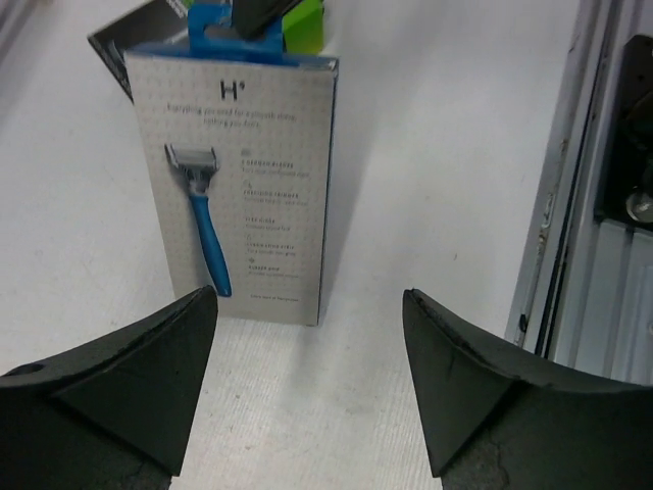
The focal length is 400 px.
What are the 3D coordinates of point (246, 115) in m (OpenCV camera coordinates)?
(-0.041, -0.070, 0.209)

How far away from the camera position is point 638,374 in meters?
0.33

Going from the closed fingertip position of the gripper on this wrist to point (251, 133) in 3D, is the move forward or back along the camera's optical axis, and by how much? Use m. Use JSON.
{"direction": "forward", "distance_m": 0.066}

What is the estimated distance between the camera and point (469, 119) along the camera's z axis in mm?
377

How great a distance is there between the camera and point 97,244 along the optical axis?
1.148 feet

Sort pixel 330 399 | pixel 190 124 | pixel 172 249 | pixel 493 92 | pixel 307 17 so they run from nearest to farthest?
pixel 190 124, pixel 172 249, pixel 330 399, pixel 307 17, pixel 493 92

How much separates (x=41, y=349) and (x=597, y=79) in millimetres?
574

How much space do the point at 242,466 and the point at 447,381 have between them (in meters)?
0.27

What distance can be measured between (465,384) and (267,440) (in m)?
0.27

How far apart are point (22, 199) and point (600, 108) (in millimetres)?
546

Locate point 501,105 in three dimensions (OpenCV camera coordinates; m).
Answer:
(0.169, -0.137, 0.380)

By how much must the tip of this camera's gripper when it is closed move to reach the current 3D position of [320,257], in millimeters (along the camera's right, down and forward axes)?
(3, -12, 119)

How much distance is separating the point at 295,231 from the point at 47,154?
10.88 inches

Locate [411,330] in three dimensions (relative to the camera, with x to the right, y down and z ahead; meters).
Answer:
(0.030, 0.027, 0.136)

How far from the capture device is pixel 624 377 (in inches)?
12.78

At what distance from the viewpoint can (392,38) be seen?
39.7 cm

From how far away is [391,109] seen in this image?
0.38 meters

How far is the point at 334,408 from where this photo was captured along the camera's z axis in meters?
0.32

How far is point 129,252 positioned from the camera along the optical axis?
34.8 centimetres

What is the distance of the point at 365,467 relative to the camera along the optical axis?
31.0 centimetres

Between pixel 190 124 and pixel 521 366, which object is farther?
pixel 190 124

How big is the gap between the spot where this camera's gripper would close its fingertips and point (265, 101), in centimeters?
11.1

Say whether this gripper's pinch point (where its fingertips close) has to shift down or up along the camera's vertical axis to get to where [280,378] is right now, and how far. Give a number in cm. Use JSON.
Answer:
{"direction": "down", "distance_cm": 8.7}

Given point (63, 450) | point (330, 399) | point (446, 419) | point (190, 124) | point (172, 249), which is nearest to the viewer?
point (63, 450)

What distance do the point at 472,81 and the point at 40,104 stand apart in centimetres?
41.8

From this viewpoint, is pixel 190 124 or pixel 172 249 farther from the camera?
pixel 172 249

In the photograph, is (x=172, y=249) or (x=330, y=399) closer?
(x=172, y=249)
